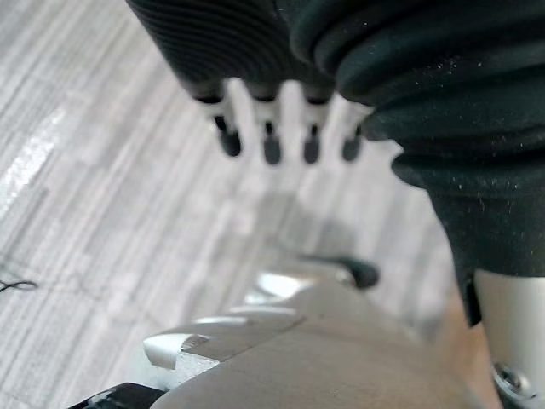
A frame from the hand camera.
closer one (point column 519, row 295, point column 197, row 279) - point column 519, row 295
3D dist point column 329, row 137 to point column 78, row 78 - 56.4 cm
lens-to-point column 54, row 213 distance - 51.5 cm
point column 48, row 250 depth (from camera) - 50.3 cm
point column 210, row 256 range from camera - 52.1 cm
range point column 519, row 295 to point column 197, row 279 - 51.1 cm
